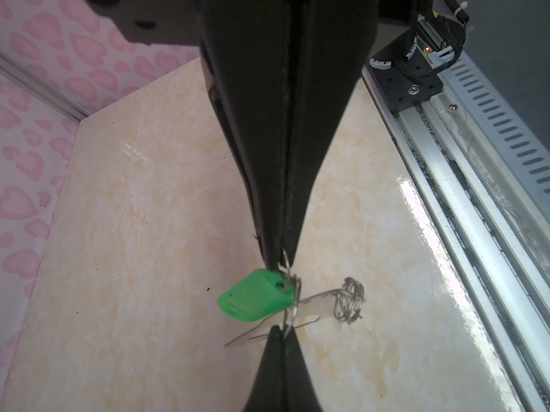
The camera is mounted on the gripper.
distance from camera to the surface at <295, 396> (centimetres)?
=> 6.1
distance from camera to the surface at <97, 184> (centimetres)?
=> 52.3
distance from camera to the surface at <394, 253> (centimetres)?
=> 26.4
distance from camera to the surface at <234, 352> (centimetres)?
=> 28.7
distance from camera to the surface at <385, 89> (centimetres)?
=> 33.7
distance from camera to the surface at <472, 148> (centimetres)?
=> 27.2
